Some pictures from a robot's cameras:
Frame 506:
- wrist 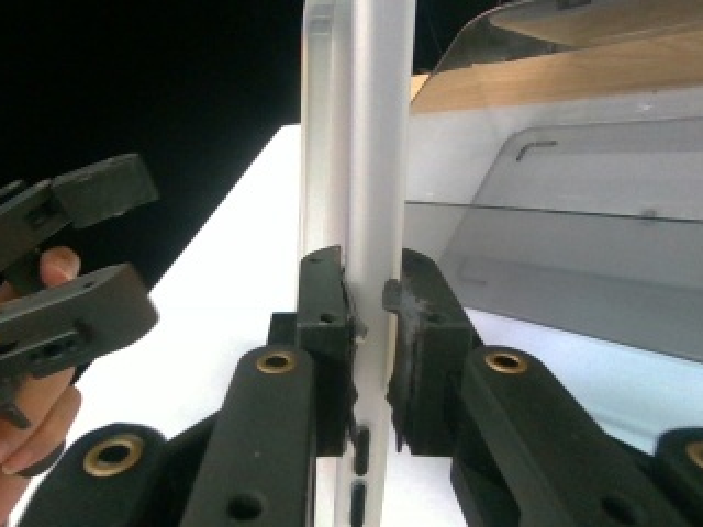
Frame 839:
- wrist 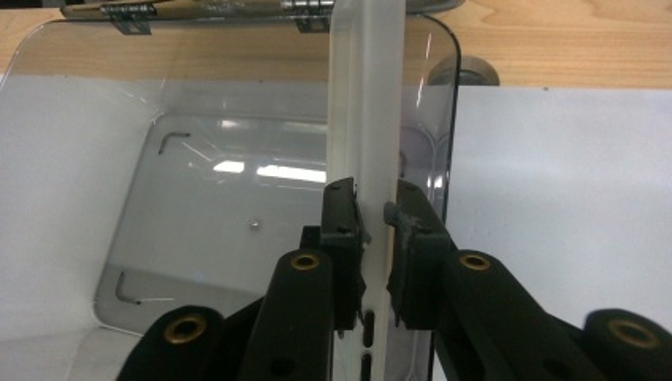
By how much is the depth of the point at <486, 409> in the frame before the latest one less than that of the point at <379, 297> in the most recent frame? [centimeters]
2.7

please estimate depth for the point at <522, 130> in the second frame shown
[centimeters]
21.5

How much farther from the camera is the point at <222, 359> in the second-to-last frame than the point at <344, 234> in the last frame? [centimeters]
30.0

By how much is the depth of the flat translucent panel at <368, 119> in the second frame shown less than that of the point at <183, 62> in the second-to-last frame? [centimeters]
86.8

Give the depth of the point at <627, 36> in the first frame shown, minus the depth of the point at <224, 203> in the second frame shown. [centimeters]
5.5

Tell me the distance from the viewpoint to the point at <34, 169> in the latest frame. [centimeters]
19.6

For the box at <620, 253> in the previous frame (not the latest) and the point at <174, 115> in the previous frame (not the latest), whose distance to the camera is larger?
point at <174, 115> in the previous frame (not the latest)

